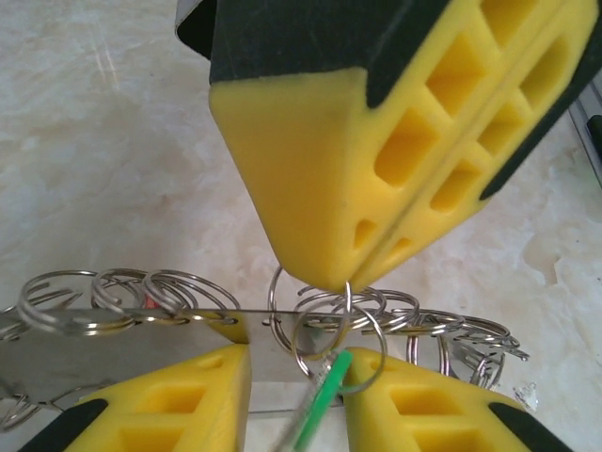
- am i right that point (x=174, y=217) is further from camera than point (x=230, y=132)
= Yes
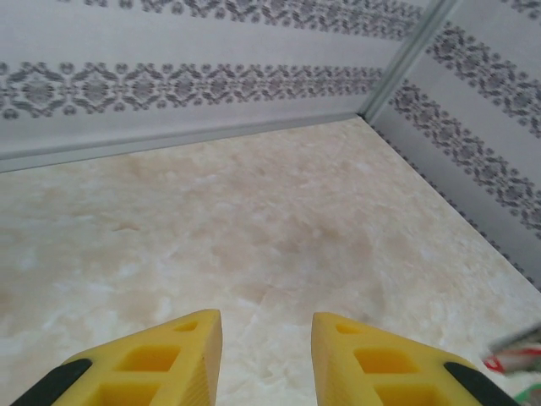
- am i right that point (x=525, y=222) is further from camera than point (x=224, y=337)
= Yes
